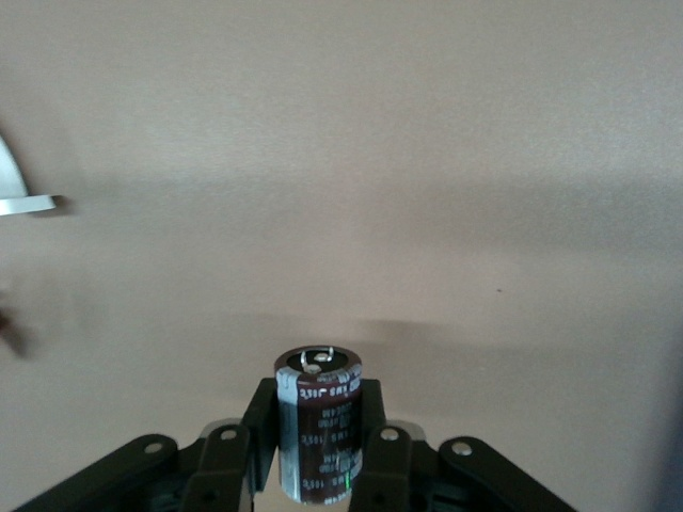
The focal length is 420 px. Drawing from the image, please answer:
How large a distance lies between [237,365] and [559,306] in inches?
6.40

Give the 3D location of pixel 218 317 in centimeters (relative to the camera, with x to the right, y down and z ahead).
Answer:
(-6.6, 3.0, 21.5)

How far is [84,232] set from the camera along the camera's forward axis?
0.216 metres

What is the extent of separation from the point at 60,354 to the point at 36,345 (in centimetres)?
1.5

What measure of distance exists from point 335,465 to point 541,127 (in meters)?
0.158

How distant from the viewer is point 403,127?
0.604 feet

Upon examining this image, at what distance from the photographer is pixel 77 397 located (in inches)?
9.35

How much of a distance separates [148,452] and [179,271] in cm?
12.0

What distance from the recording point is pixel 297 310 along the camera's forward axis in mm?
208

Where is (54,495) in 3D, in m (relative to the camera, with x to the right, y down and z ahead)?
(-0.065, 0.052, 0.092)

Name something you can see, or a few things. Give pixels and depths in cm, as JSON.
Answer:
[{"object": "dark cylindrical capacitor", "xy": [319, 433], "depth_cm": 13.4}]

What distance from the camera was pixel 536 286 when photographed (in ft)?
0.623

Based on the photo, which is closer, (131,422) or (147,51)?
(147,51)

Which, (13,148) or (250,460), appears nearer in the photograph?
(250,460)

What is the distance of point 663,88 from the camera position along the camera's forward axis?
0.167 metres

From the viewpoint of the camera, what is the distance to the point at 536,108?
17.5cm

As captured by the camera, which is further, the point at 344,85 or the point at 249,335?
the point at 249,335

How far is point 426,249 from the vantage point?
0.634ft
